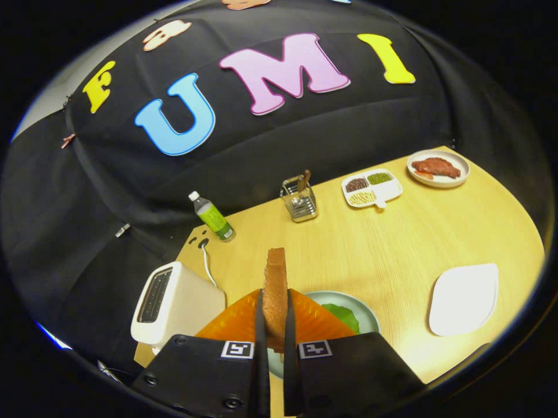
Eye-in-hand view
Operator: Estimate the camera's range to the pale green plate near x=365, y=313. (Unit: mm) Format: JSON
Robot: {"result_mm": 224}
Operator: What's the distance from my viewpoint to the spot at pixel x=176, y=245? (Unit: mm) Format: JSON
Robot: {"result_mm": 926}
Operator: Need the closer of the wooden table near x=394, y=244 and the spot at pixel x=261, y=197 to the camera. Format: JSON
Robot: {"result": "wooden table near x=394, y=244"}
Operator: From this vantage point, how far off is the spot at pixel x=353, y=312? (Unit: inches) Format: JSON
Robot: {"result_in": 9.4}
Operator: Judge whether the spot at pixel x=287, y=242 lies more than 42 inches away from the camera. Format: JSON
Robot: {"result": false}
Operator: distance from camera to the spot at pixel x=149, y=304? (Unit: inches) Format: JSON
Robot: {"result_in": 9.3}
